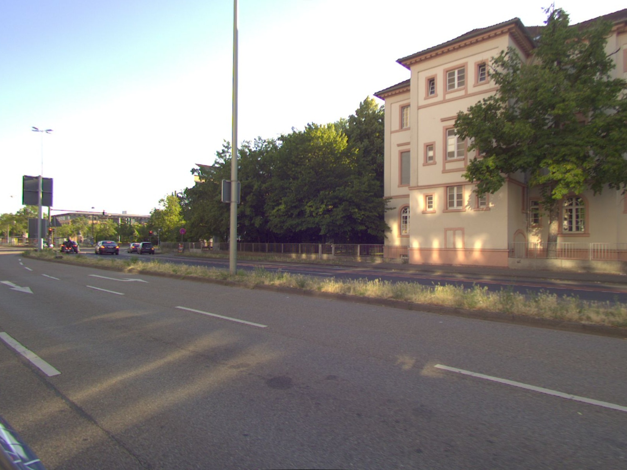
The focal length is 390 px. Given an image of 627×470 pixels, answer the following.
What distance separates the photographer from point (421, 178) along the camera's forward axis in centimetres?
2450

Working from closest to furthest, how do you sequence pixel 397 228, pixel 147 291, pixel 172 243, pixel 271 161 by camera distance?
pixel 147 291
pixel 397 228
pixel 271 161
pixel 172 243

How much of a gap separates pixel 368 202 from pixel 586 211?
14127mm

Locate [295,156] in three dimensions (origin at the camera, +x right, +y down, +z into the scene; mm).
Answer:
(-1442, -6024, 30912)

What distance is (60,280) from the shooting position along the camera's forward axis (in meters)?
15.1

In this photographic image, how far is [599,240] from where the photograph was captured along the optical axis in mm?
21349

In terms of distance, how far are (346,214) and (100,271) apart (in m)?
16.3

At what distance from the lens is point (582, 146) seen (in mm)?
17152

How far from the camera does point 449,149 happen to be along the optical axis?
77.0 feet

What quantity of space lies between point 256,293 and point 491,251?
50.9 feet

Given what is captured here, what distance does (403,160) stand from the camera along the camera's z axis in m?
29.8

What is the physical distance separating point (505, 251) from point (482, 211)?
247 centimetres

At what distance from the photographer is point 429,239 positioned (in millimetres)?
24033

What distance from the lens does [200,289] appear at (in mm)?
11878

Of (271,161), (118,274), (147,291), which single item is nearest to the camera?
(147,291)

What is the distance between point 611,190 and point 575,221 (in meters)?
5.02

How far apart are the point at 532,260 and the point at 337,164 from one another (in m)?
15.8

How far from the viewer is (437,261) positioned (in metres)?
23.7

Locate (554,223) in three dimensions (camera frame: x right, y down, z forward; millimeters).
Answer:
(12582, -564, 20535)

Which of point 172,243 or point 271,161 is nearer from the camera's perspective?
point 271,161

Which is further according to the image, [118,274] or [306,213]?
[306,213]

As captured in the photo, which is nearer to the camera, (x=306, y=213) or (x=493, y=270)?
(x=493, y=270)

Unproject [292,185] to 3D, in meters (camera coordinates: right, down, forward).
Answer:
(-1.60, -3.62, 29.08)
